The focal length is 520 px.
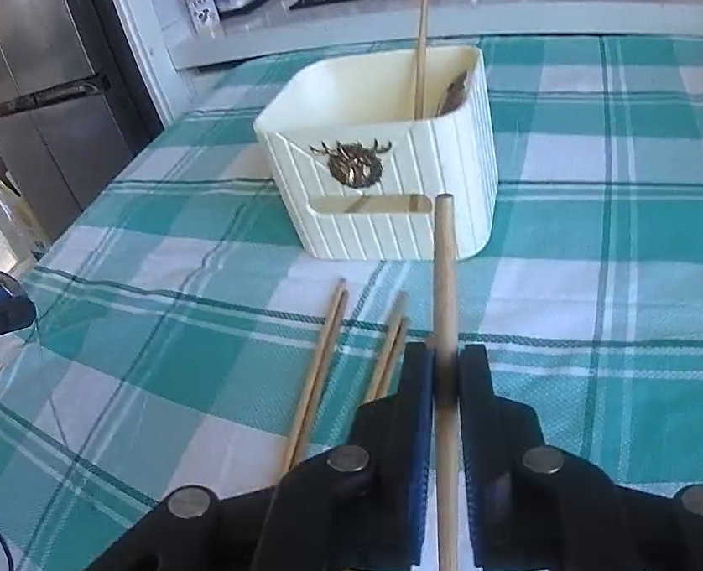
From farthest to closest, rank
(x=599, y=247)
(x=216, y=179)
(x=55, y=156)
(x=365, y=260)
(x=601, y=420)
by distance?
(x=55, y=156), (x=216, y=179), (x=365, y=260), (x=599, y=247), (x=601, y=420)

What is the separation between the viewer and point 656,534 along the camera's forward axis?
2.35 inches

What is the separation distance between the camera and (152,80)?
902 millimetres

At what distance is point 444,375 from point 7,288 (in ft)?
0.896

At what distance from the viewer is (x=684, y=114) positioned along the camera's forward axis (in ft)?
1.404

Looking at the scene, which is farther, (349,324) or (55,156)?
(55,156)

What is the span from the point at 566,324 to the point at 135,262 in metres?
0.416

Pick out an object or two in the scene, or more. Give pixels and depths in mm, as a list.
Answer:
- wooden chopstick (445,278): 134 mm

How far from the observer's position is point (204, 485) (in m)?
0.311

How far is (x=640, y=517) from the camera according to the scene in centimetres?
6.3

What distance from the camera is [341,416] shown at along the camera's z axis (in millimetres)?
321

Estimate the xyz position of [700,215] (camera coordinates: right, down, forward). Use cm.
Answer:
(27.2, -5.0, 33.5)

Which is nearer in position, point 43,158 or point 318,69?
point 318,69

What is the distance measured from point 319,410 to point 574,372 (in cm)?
16.2

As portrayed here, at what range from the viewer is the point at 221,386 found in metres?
0.365

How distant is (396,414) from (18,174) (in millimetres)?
1853

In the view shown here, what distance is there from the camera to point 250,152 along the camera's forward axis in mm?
607

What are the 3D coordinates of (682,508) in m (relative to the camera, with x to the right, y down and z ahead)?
(0.047, 0.036, 0.061)
